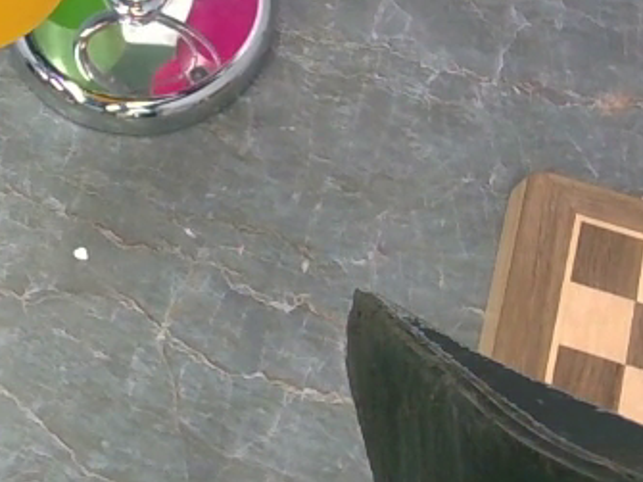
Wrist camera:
From the viewpoint of this photo, pixel 309,146 is 44 cm away.
The camera is separated from pixel 607,392 by 40 cm.
Looking through the camera, pixel 167,402 is about 39 cm away.
The z-distance from the camera to pixel 384,250 is 43 cm.
Pixel 611,356 has a depth from the camera of 41 cm.
Measured from the camera, pixel 446,427 is 11 cm away.
